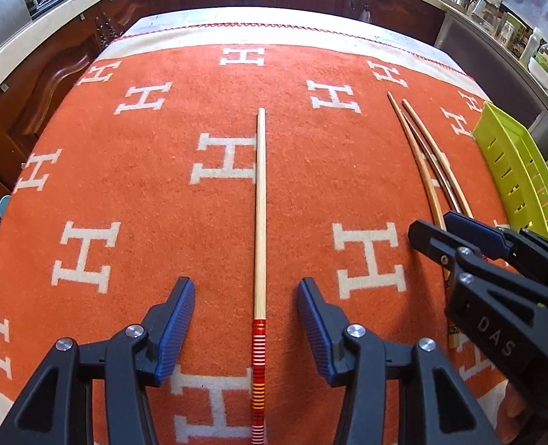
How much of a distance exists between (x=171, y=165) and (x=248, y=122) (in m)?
0.066

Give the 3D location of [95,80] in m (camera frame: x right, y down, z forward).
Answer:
(-0.197, -0.162, 0.196)

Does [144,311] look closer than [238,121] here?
Yes

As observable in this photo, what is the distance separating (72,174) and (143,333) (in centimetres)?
15.0

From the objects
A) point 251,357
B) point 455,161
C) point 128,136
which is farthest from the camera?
point 455,161

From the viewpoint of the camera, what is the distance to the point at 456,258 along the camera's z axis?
97 mm

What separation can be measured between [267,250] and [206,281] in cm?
3.6

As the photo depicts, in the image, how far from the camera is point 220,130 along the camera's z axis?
171 mm

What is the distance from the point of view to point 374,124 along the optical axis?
0.634ft

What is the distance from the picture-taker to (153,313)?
0.084 meters

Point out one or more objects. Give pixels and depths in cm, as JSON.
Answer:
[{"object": "orange cloth", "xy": [130, 211], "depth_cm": 13.6}]

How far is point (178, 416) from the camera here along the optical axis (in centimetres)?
9.1

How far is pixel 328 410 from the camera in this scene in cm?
10.1

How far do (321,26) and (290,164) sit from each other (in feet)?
1.004

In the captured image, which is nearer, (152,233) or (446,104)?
(152,233)

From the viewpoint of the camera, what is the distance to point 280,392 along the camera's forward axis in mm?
104

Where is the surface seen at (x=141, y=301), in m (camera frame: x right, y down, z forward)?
(-0.069, 0.043, 0.115)

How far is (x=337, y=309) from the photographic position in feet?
0.313
